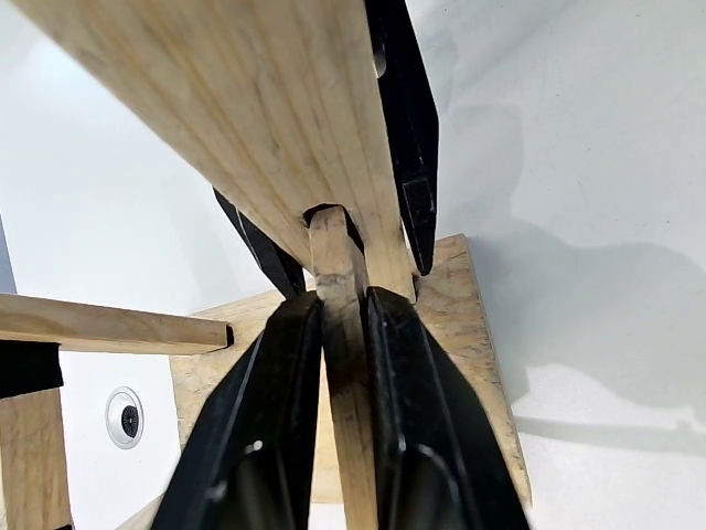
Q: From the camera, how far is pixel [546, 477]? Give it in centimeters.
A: about 17 cm
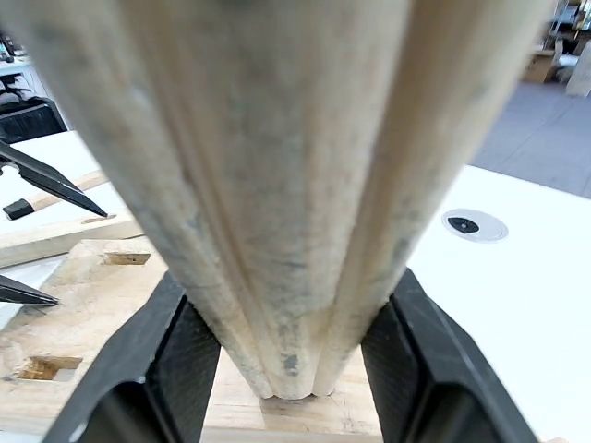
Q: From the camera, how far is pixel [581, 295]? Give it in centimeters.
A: about 18 cm
